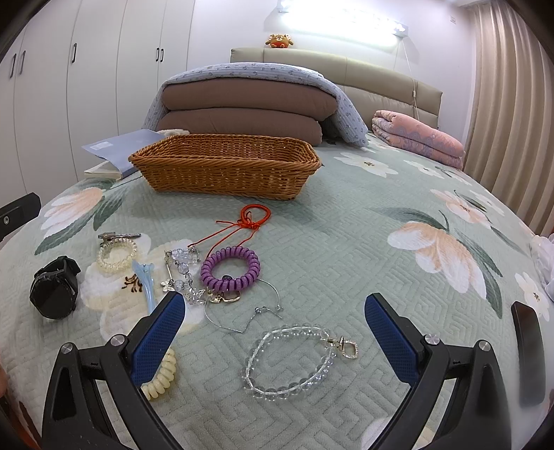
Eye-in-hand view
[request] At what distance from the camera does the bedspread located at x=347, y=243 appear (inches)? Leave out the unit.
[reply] 9.4
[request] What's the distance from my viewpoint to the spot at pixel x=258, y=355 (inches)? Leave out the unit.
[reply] 4.9
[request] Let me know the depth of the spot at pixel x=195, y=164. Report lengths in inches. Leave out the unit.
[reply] 9.9
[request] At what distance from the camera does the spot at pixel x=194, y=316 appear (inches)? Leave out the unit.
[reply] 5.7
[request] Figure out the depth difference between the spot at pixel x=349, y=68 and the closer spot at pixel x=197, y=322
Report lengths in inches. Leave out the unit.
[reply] 45.8
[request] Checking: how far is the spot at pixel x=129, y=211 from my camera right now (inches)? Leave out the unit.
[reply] 10.0
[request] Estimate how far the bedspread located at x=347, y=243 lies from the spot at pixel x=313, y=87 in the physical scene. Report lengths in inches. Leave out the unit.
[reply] 24.5
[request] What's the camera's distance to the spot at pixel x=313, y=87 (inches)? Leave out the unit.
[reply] 24.4
